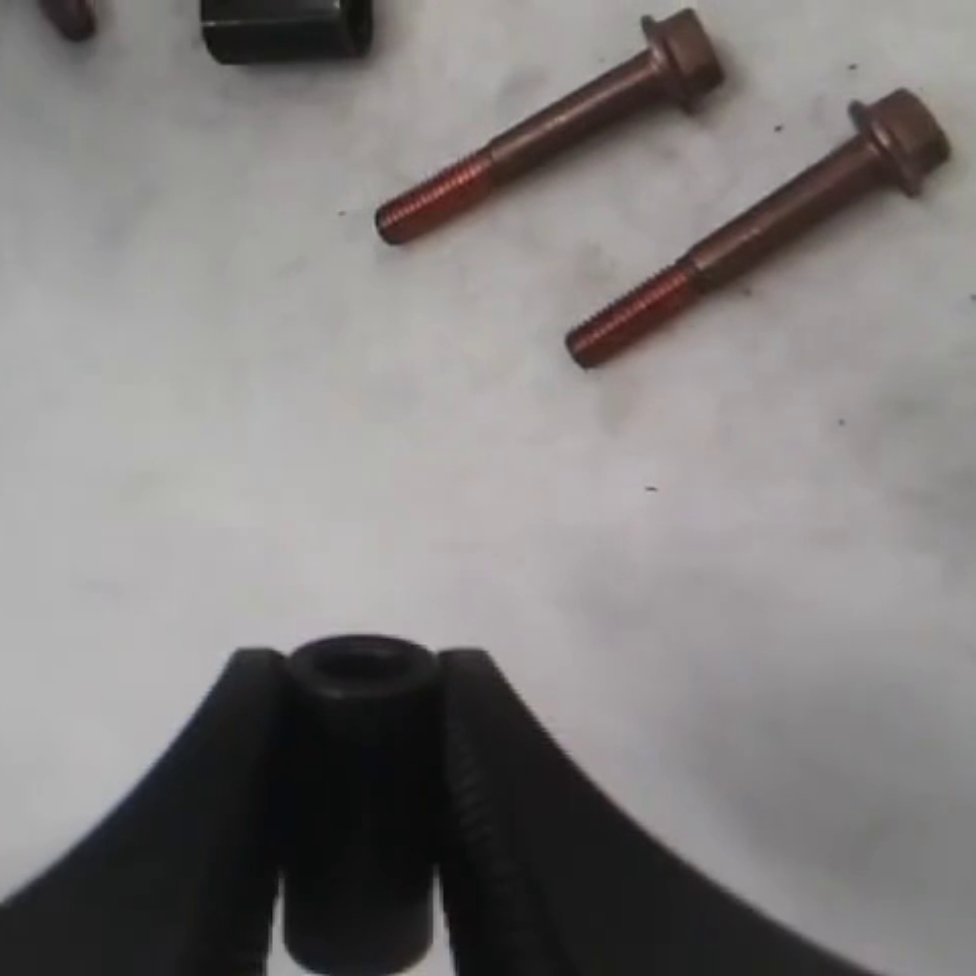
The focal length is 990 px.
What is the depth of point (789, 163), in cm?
19.5
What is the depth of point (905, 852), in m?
0.201
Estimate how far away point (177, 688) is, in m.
0.259
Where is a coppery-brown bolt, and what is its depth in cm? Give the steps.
Location: (676, 70)
Endpoints: (453, 218), (707, 35)
Span in the image = sqrt((707 - 453)^2 + (218 - 35)^2) = 313 px
Physical span ≈ 6.1 cm
Depth = focal length * physical span / span in the image = 990 * 6.1 / 313 = 19.3 cm
